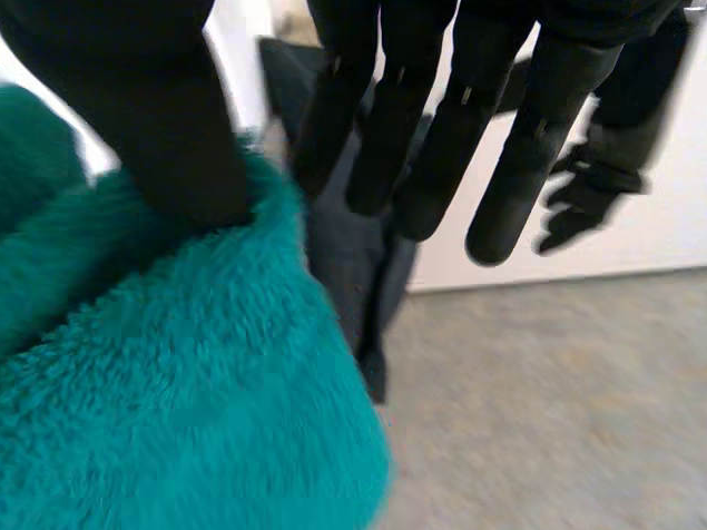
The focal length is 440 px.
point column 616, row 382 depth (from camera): 0.72 metres.
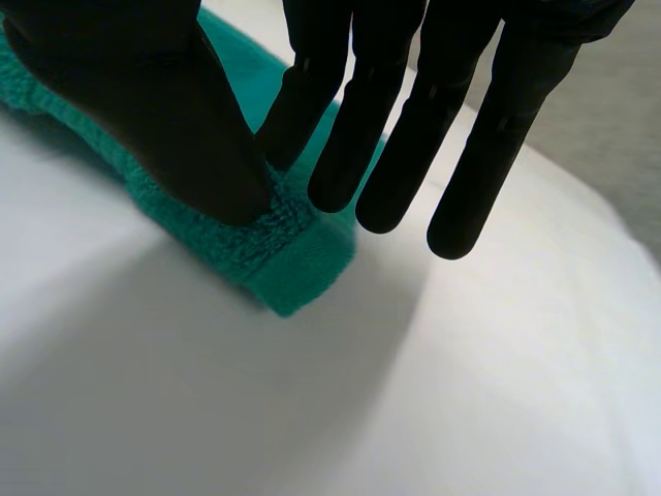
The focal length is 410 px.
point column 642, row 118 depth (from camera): 0.54 metres.
